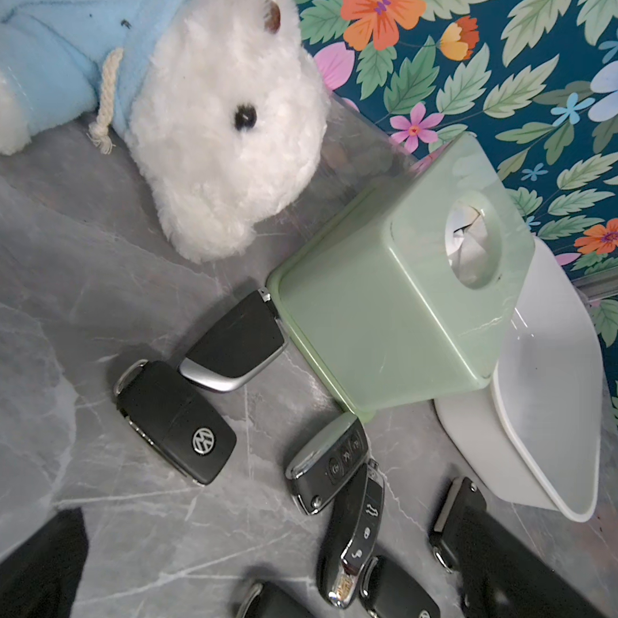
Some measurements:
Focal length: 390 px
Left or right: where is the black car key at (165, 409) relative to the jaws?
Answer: Left
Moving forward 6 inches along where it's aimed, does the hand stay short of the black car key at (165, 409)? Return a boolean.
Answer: False
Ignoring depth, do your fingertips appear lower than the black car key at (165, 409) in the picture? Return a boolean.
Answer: True
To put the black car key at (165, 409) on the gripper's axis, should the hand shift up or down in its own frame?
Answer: Down
